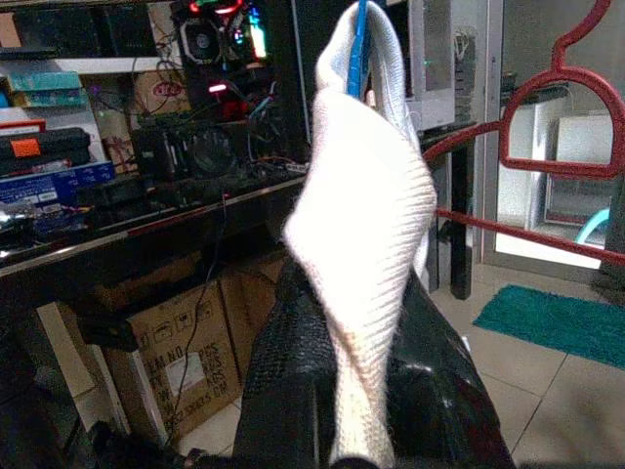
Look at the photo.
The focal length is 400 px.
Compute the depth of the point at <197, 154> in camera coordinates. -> The point at <197, 154> sits about 94.5cm away.
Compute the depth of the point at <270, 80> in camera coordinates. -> The point at <270, 80> sits about 96.0cm away.
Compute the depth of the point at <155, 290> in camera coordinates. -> The point at <155, 290> sits about 106.2cm away.
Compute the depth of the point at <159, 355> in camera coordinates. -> The point at <159, 355> sits about 102.0cm away.
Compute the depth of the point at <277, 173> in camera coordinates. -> The point at <277, 173> sits about 85.6cm away.
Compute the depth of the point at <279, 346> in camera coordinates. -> The point at <279, 346> sits about 6.1cm away.
